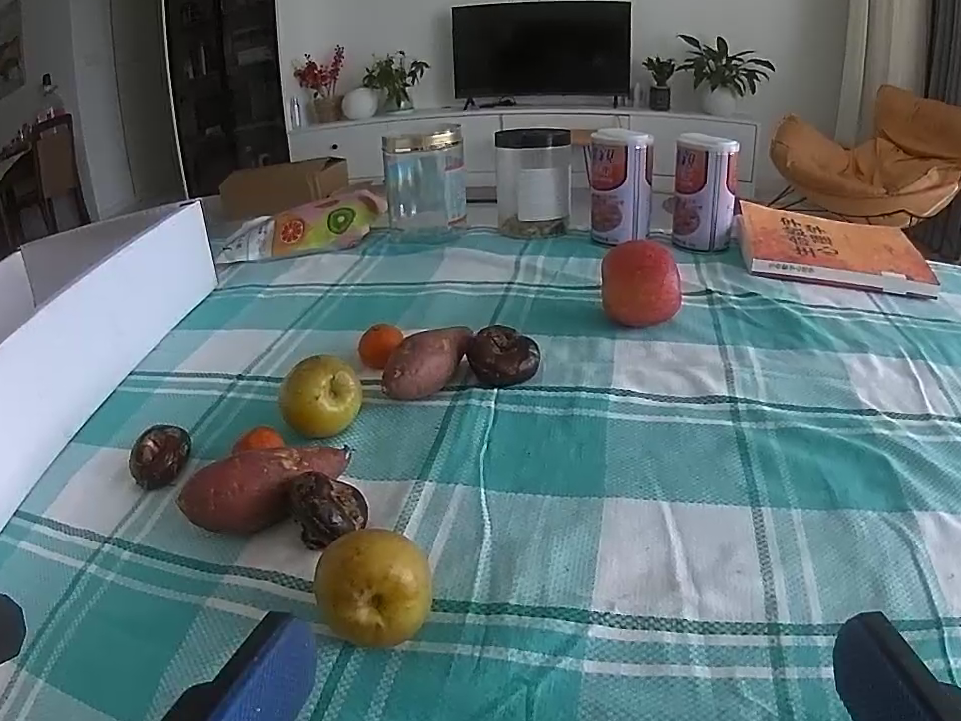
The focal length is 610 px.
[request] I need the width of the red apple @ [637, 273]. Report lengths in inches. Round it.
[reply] About 2 in.
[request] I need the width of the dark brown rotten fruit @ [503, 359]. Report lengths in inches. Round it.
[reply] About 2 in.
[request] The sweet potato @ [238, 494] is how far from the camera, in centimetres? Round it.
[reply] About 27 cm.
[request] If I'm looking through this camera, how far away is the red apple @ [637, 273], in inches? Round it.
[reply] About 17 in.
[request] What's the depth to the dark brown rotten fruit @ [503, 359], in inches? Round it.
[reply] About 15 in.
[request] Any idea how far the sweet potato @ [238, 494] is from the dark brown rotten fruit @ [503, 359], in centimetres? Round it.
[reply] About 19 cm.
